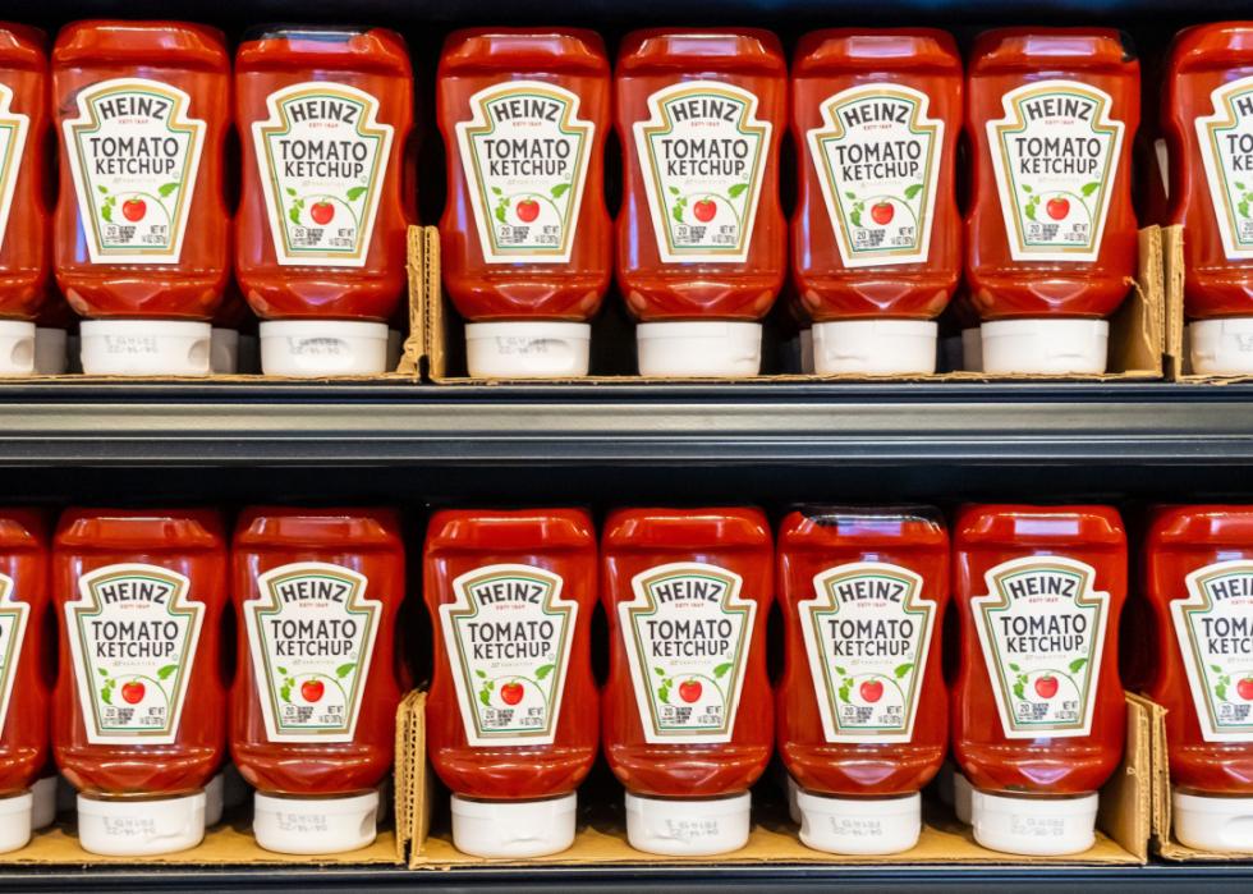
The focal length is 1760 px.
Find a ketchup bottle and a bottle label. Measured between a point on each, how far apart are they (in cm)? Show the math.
Ketchup bottle: at (142, 191), depth ≈ 89.0 cm
Bottle label: at (133, 169), depth ≈ 89.0 cm
Gap across the image ≈ 1.2 cm
Depth gap = 89.0 − 89.0 = 0.0 cm
Total distance = √(gap across the image² + depth gap²) = √(1.2² + 0.0²) = 1.2 cm
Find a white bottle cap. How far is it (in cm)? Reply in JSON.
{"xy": [145, 347], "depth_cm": 89.2}
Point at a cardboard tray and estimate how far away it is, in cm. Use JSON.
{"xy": [780, 831], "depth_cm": 93.8}
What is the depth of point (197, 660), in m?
0.90
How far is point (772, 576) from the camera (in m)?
0.92
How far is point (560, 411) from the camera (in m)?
0.88
